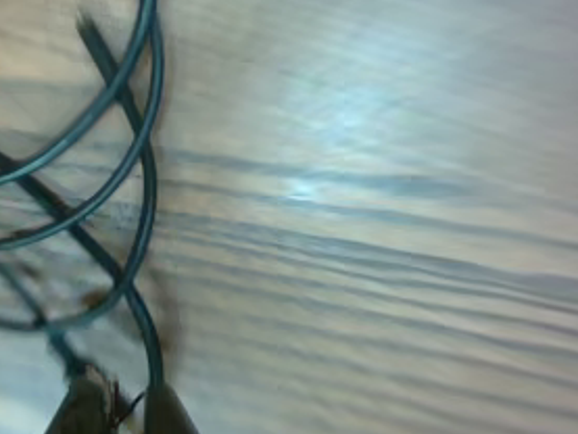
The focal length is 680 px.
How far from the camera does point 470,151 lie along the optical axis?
0.777ft

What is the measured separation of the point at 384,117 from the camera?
233mm

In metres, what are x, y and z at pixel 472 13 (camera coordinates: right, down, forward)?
(0.058, -0.066, 0.232)

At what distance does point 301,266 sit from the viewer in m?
0.235

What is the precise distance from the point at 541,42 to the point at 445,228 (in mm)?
67

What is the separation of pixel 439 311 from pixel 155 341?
0.310ft

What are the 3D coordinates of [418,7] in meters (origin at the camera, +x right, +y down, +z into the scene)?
(0.041, -0.068, 0.230)

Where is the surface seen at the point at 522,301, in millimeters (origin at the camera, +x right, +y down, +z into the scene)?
(74, 27, 244)

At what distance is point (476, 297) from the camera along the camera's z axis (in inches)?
9.55

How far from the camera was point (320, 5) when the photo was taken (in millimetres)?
226

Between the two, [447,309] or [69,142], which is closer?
[69,142]

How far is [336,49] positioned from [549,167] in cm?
7.8

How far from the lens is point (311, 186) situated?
9.15 inches

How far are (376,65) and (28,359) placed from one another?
156 millimetres

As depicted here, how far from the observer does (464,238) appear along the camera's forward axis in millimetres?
240

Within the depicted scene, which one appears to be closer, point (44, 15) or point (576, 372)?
point (44, 15)

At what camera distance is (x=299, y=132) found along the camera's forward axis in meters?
0.230

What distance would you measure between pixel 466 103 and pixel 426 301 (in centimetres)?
6.6

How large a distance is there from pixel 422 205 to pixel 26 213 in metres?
0.133

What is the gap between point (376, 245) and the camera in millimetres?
237
